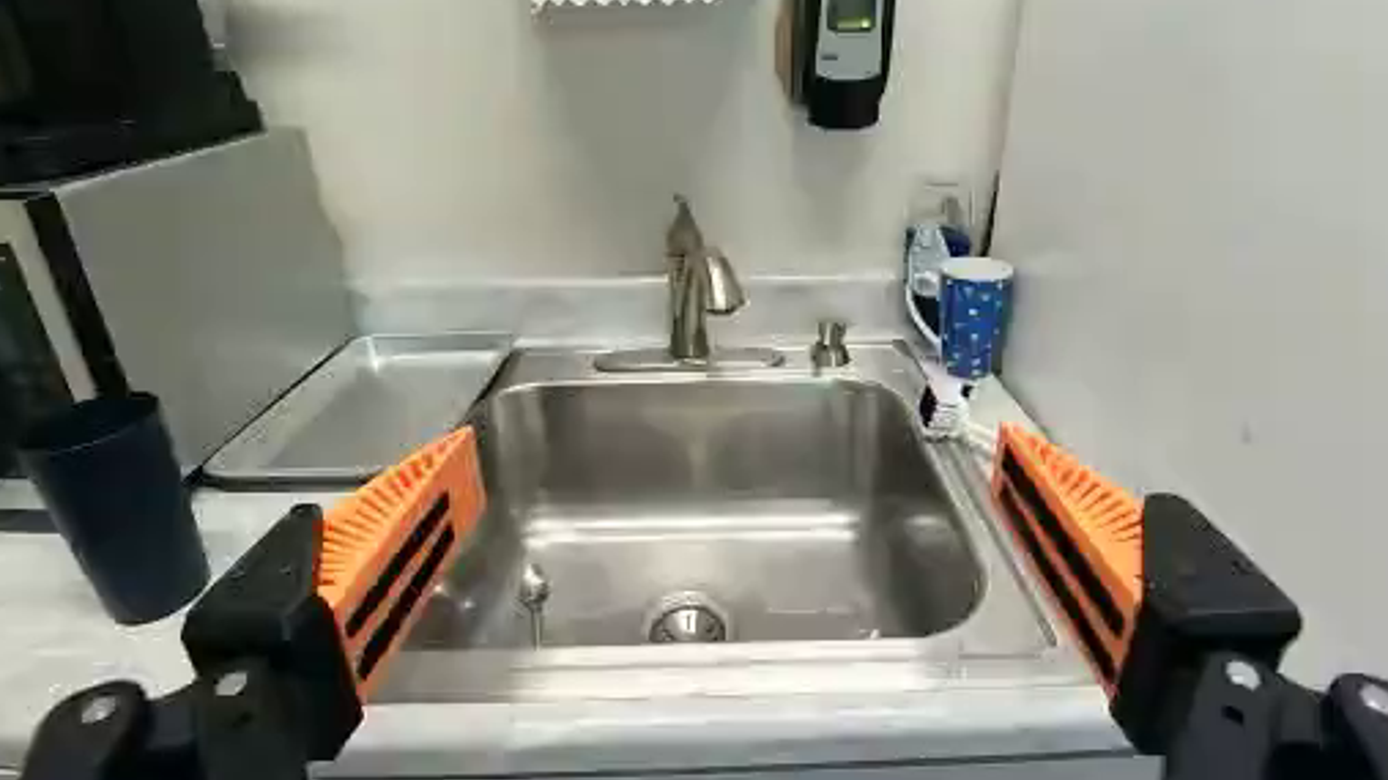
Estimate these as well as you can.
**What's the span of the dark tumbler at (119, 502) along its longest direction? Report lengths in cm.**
Around 18.2 cm, longest side.

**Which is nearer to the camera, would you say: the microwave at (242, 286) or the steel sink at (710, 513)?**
The microwave sits closer.

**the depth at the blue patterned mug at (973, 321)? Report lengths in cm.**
Estimated at 80.7 cm.

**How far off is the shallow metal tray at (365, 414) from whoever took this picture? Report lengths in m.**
The shallow metal tray at (365, 414) sits about 0.783 m away.

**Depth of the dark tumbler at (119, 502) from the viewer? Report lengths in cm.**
Depth: 47.4 cm.

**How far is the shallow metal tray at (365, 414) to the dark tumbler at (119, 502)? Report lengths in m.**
Roughly 0.310 m in a straight line.

